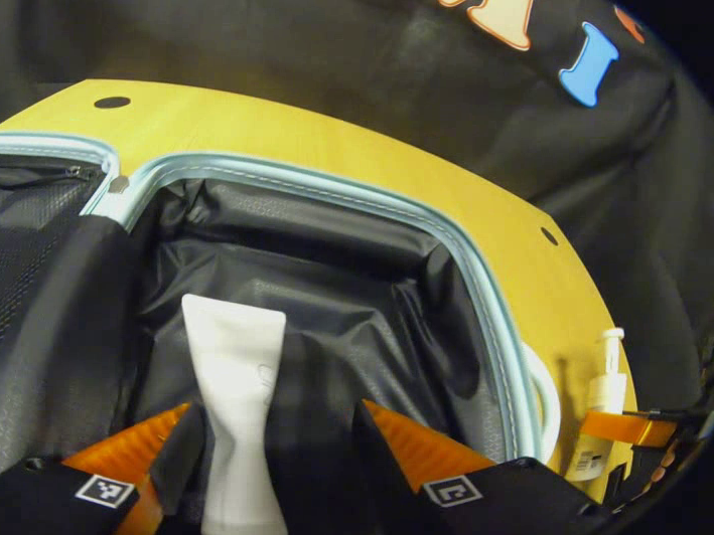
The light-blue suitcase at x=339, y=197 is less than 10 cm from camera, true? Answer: no
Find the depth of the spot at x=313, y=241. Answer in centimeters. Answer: 21.7
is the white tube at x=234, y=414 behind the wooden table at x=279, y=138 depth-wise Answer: no
